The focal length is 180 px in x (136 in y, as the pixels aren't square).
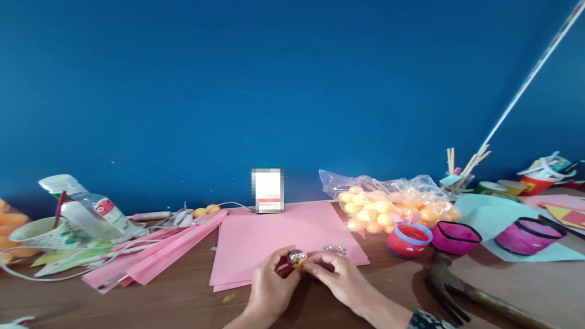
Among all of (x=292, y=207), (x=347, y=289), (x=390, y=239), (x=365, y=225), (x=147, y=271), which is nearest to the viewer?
(x=347, y=289)

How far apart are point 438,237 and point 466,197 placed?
11.22 inches

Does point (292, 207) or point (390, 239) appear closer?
point (390, 239)

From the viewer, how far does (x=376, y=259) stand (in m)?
0.347

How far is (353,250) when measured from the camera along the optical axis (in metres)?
0.363

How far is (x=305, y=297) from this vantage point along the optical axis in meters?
0.269

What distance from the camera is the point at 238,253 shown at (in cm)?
34.8

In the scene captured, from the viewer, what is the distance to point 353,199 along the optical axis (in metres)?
0.467

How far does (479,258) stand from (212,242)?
1.867ft

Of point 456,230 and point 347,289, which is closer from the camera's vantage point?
point 347,289

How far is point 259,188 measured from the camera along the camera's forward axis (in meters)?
0.457

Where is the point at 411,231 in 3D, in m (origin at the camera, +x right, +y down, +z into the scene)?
(0.256, 0.195, 0.376)

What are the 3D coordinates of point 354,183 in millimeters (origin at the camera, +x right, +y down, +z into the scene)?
(159, 67, 461)

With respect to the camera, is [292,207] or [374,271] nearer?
[374,271]

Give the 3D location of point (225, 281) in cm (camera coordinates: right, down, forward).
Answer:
(-12.0, 27.7, 28.9)

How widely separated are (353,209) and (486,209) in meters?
0.335

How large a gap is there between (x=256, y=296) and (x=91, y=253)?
39.1cm

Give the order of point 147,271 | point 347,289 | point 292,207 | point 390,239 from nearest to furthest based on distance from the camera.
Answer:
point 347,289
point 147,271
point 390,239
point 292,207

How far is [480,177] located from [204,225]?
85.4 centimetres

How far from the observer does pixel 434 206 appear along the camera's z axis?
42.9 cm

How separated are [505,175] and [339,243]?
65.9 centimetres

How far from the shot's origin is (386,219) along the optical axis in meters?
0.407

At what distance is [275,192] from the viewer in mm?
486
